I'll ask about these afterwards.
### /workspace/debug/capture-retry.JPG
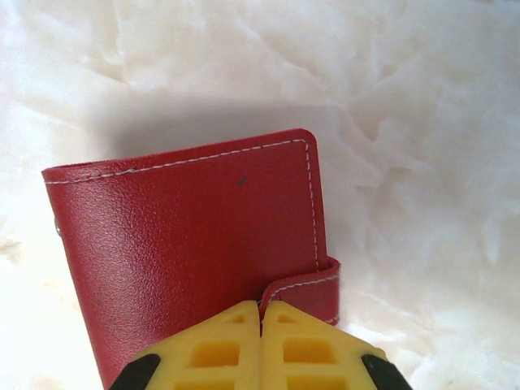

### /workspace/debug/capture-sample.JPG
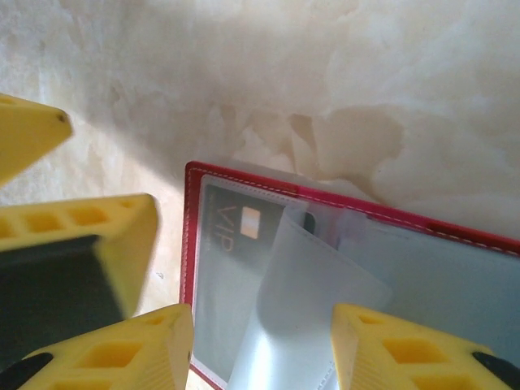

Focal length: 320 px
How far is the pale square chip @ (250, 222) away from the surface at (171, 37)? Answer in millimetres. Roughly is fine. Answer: around 96 mm
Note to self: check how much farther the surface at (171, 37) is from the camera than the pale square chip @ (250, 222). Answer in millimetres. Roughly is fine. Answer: around 20 mm
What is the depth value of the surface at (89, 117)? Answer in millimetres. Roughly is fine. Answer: around 215 mm
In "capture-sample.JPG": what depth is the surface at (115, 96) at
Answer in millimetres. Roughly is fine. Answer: around 189 mm
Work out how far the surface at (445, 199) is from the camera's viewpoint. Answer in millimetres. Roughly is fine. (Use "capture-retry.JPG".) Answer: around 116 mm
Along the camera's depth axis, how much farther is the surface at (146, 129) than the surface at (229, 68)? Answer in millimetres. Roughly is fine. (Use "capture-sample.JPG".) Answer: around 43 mm
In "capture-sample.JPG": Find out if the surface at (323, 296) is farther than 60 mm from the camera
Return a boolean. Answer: true
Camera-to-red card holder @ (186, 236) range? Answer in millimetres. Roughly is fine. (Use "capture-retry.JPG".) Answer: around 86 mm
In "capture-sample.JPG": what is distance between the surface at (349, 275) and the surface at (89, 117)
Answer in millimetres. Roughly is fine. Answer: around 200 mm
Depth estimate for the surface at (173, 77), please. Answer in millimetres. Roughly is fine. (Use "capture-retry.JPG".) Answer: around 103 mm
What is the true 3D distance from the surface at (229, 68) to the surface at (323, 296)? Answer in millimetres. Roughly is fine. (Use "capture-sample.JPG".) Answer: around 95 mm
